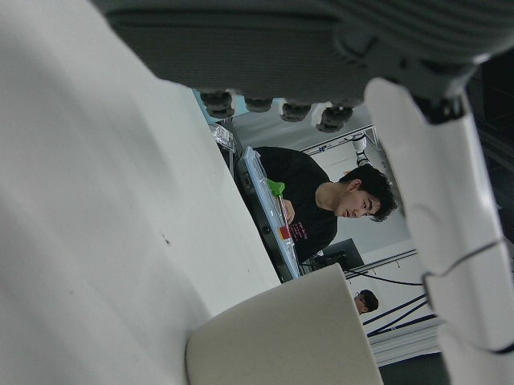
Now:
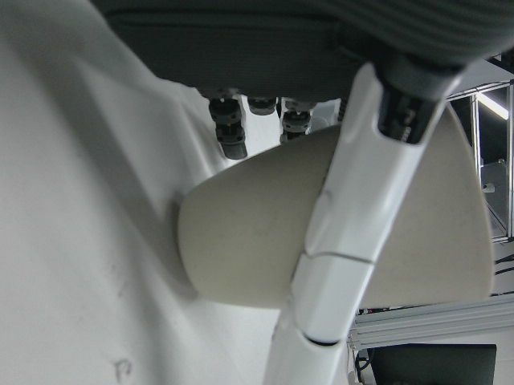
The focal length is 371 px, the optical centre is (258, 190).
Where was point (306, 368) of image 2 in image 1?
out of view
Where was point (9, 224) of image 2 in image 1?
out of view
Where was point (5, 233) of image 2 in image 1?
out of view
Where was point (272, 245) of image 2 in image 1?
out of view
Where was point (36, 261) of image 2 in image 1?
out of view
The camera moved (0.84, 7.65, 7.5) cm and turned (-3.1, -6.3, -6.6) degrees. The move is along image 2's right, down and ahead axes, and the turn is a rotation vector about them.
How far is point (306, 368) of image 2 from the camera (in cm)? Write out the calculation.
Match in image 1: out of view, so can't triangulate
Depth ≈ 9.7 cm
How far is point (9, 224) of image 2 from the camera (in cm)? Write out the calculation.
Match in image 1: out of view, so can't triangulate
Depth ≈ 8.7 cm
